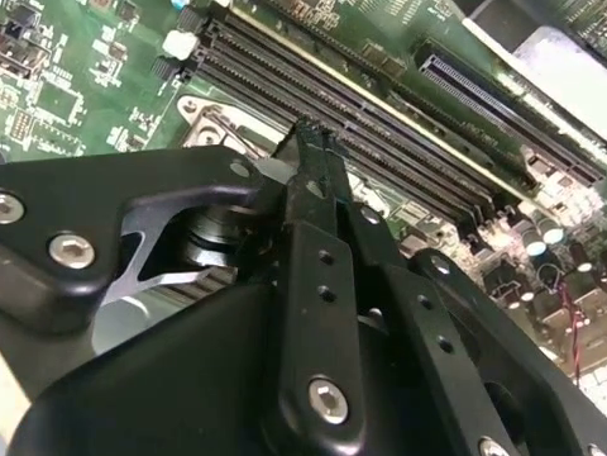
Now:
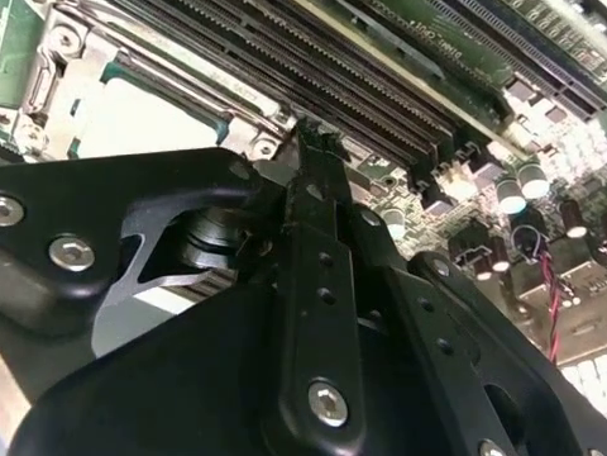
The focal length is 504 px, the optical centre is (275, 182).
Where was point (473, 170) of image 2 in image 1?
[511, 225]
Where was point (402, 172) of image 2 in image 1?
[451, 227]
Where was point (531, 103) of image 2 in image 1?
[547, 174]
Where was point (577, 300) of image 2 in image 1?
[587, 321]
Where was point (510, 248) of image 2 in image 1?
[532, 282]
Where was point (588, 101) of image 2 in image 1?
[590, 174]
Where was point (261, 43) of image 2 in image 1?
[354, 139]
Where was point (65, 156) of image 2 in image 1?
hidden
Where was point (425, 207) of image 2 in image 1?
[473, 253]
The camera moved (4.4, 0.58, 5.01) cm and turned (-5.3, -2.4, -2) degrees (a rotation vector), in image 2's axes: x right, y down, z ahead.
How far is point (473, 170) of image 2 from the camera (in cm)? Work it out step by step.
In image 1: (511, 225)
Lens distortion: small
Without the rotation = (511, 225) rotated by (5.3, 2.4, 2) degrees = (535, 187)
Parallax in x = 535 - 473 = 62 px
Pixels from centre = 535 - 275 = 260 px
Depth = (focal length * move right - pixels from centre * move ahead) / parallax = (504 * 4.4 - 260 * 5.01) / 62 = (2217.6 - 1302.6) / 62 = 915 / 62 = 14.8 cm
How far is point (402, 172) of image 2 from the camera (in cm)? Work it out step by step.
In image 1: (451, 227)
Lens distortion: small
Without the rotation = (451, 227) rotated by (5.3, 2.4, 2) degrees = (473, 187)
Parallax in x = 473 - 402 = 71 px
Pixels from centre = 473 - 275 = 198 px
Depth = (focal length * move right - pixels from centre * move ahead) / parallax = (504 * 4.4 - 198 * 5.01) / 71 = (2217.6 - 991.98) / 71 = 1225.62 / 71 = 17.3 cm
